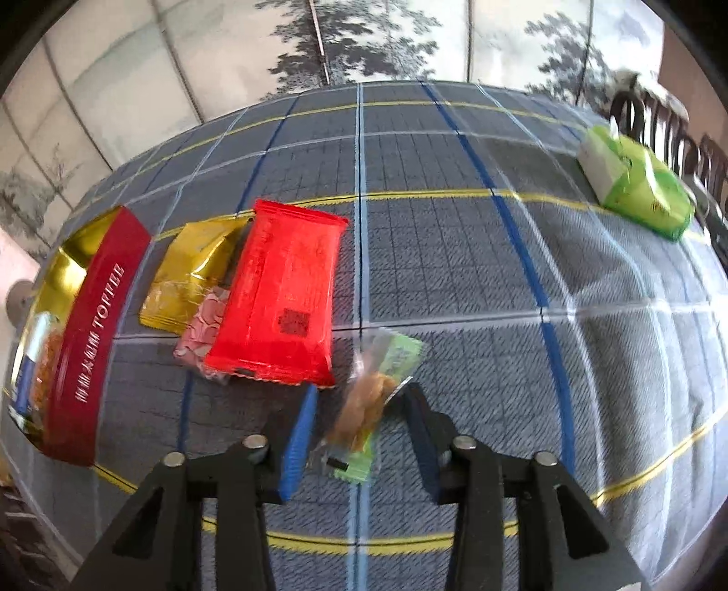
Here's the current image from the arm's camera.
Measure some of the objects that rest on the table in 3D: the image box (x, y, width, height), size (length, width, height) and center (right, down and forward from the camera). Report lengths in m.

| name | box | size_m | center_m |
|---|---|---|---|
| red snack packet | [204, 200, 144, 187] | [0.106, 0.051, 0.033] | [-0.040, -0.006, 0.145] |

